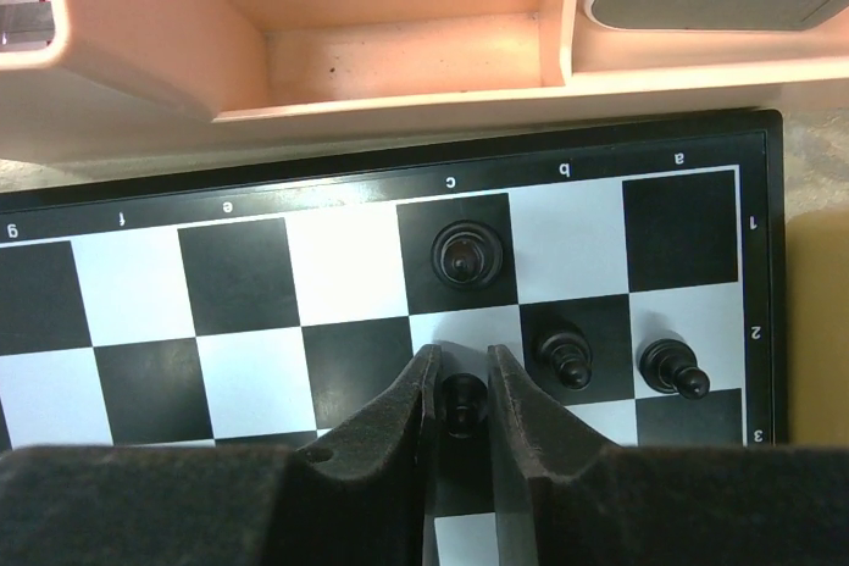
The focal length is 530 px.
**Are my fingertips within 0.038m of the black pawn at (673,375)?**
No

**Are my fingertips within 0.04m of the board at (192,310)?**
No

